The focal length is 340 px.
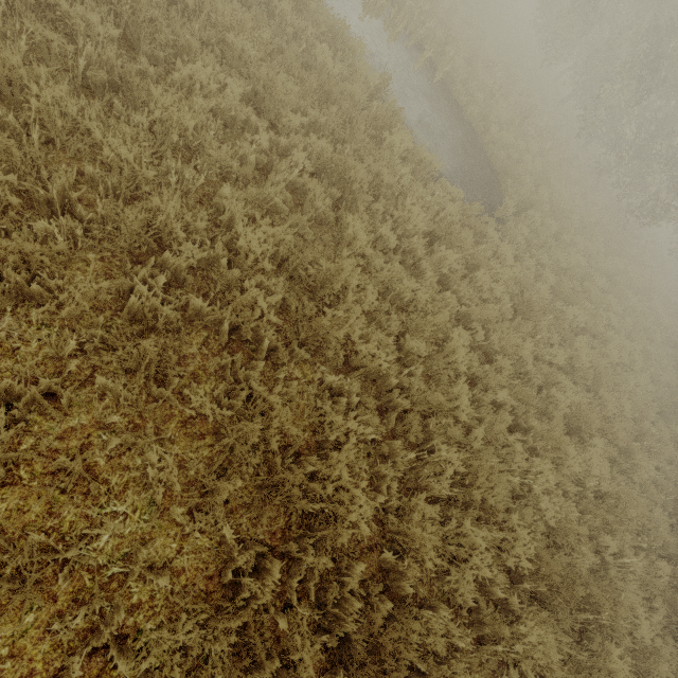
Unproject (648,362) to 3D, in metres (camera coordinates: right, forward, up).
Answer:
(11.43, 12.51, -0.88)

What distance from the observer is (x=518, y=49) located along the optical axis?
72.4ft

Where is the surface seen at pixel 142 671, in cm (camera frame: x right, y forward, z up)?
(-123, 212, -208)

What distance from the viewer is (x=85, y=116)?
3232 mm

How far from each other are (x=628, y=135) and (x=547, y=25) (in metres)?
13.6

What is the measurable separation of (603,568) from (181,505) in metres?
7.37

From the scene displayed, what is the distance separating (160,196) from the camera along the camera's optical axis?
3.80 m

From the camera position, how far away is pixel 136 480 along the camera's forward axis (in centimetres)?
280

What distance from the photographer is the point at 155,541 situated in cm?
273

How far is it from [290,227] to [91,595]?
4.17 meters

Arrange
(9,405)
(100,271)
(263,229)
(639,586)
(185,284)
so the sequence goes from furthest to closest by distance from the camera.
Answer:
(639,586) → (263,229) → (185,284) → (100,271) → (9,405)

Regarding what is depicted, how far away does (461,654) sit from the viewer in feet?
12.3

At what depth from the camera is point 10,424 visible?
2.50 meters

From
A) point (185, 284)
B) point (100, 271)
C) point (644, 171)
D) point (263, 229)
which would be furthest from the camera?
point (644, 171)

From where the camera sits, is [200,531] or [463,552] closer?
[200,531]

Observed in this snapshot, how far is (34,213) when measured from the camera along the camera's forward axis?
3029mm

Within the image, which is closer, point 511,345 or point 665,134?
point 511,345

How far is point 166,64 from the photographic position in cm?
464

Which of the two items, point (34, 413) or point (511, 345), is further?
point (511, 345)

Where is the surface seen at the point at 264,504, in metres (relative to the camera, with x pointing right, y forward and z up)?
(-0.73, 3.30, -1.61)

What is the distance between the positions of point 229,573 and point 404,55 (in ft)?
44.9

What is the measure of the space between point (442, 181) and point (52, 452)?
854 cm

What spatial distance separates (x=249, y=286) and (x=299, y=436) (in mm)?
1746
